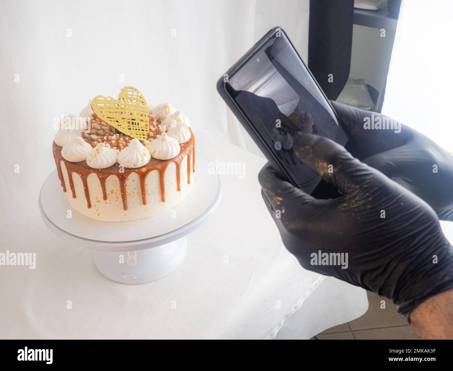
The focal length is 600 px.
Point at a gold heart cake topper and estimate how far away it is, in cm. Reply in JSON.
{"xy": [124, 112], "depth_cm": 95.9}
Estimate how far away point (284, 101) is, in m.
0.82
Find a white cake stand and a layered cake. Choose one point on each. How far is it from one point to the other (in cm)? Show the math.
White cake stand: at (134, 237), depth ~ 91.2 cm
Layered cake: at (124, 157), depth ~ 91.2 cm
Difference across the image ~ 12.1 cm
Depth difference = 91.2 - 91.2 = 0.0 cm
Straight-line distance = sqrt(difference across the image**2 + depth difference**2) = sqrt(12.1**2 + 0.0**2) = 12.1 cm
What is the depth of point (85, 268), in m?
1.01
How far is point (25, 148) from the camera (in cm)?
109.6
